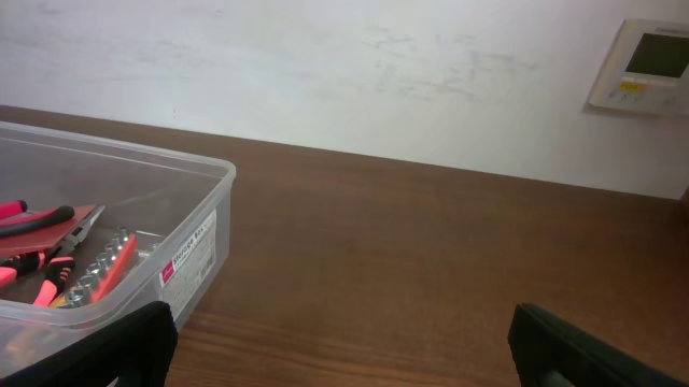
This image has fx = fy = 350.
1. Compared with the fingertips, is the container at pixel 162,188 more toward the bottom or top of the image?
top
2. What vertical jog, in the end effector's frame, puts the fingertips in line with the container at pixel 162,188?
down by 6.7 centimetres
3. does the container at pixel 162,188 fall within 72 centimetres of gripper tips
yes
